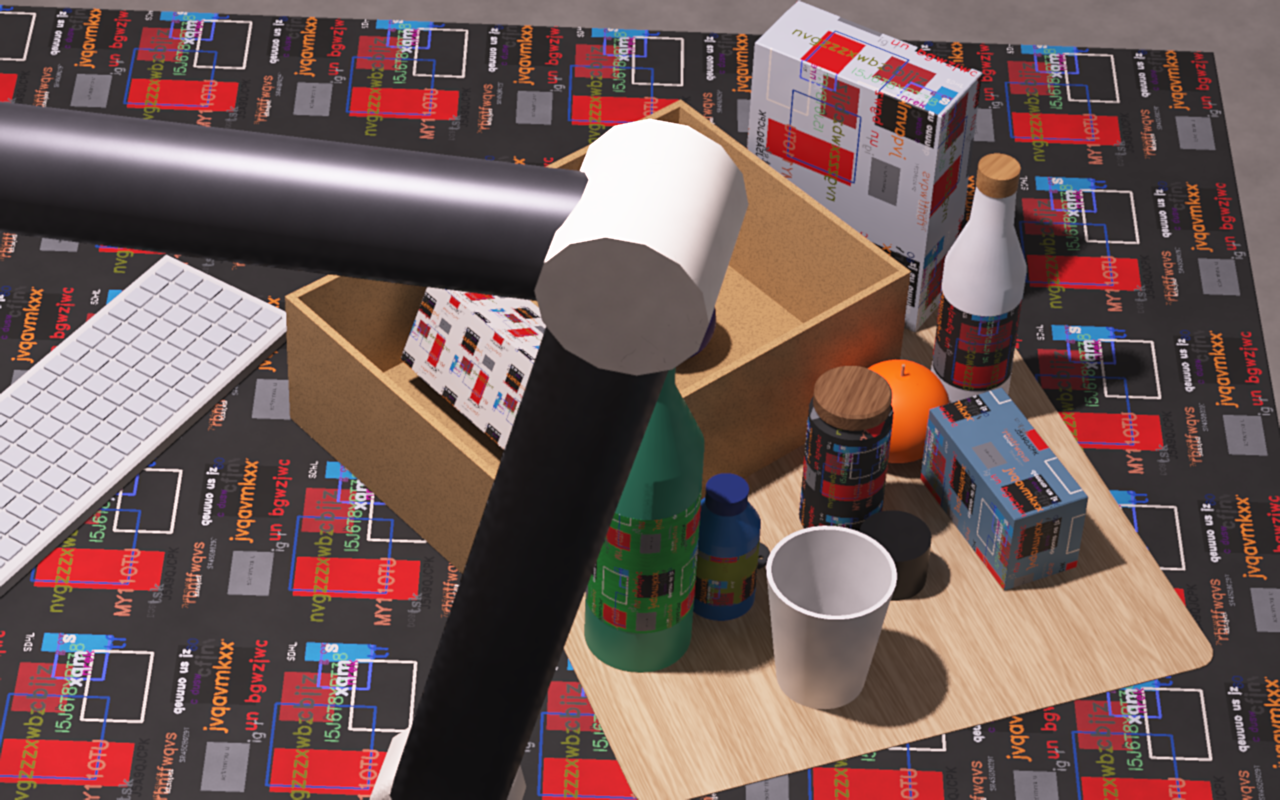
Check which of the cylinder near (902,548) and the surface at (1270,340) is farther from the camera. -> The surface at (1270,340).
What depth does the camera see the jar near (846,448) at (m)? -> 2.50 meters.
Estimate the extra distance from the camera to the surface at (113,752) compared with the surface at (678,247). Use m. -> 0.60 meters.
Are the camera and the surface at (503,315) separated by more than 1 meter? -> Yep.
